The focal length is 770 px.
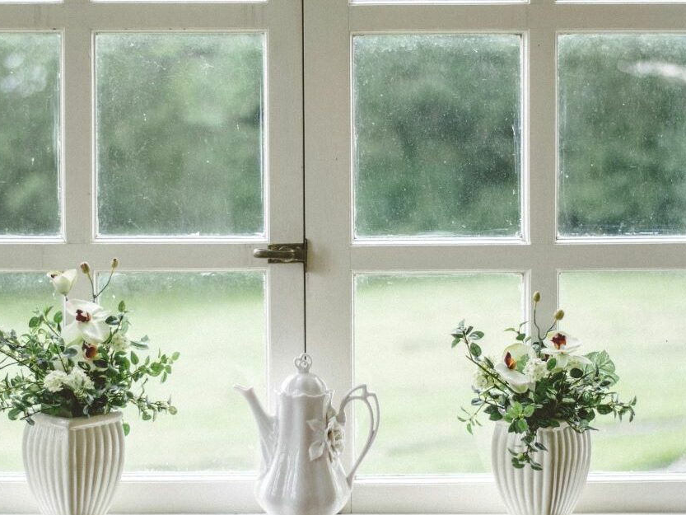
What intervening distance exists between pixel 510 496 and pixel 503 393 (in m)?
0.19

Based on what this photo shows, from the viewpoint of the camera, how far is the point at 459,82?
1.56 meters

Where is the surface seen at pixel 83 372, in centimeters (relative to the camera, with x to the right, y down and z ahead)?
(-45, 20, 131)

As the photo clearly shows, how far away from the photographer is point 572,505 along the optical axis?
4.62 ft

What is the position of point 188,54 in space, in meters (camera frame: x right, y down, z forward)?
(-0.31, -0.40, 1.53)

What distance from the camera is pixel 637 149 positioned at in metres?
1.58

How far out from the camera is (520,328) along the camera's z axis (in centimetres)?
155

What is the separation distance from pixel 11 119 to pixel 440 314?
3.09 ft

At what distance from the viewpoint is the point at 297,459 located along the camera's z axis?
1336 mm

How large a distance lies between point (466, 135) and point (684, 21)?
48 cm

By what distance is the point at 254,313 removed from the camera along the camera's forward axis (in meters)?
1.54

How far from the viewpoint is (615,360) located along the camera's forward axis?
1.58 meters

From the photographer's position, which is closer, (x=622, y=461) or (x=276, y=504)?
(x=276, y=504)

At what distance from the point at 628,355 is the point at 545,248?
28 centimetres

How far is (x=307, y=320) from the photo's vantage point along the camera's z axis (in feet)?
5.00

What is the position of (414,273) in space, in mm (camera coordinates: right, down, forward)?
(143, 33, 1548)

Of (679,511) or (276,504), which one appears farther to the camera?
(679,511)

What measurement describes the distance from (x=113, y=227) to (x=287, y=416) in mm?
527

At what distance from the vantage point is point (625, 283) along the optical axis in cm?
157

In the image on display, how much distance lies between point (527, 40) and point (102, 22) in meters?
0.84

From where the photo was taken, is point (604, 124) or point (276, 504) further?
point (604, 124)
